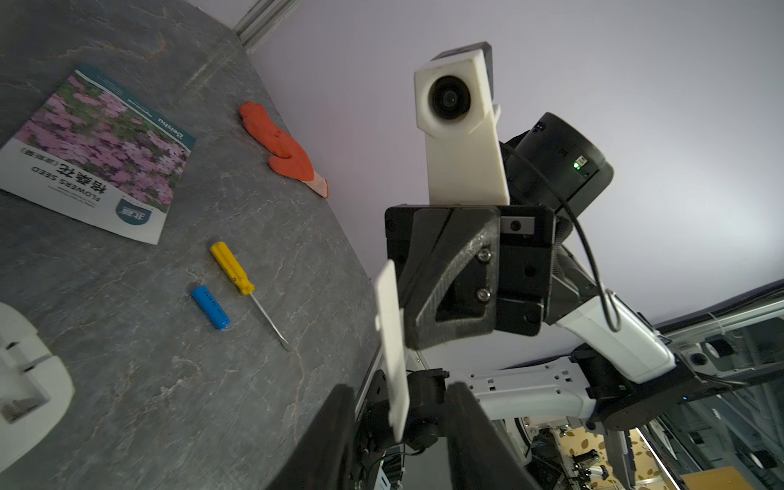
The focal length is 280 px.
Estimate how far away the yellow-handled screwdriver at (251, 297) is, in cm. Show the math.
Physical span: about 15.9 cm
Edge pixels: (215, 243), (288, 351)
Span in pixels = sqrt((288 - 215)^2 + (351 - 243)^2) = 130 px
Depth = focal length * physical span / span in pixels = 280 * 15.9 / 130 = 34.2 cm
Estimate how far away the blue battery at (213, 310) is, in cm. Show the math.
Physical span: about 4.8 cm
Edge pixels: (197, 288), (225, 327)
Span in pixels = sqrt((225 - 197)^2 + (327 - 288)^2) = 48 px
Depth = focal length * physical span / span in pixels = 280 * 4.8 / 48 = 28.0 cm
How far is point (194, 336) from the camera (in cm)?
27.8
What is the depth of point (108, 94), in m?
0.29
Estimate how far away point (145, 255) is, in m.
0.27
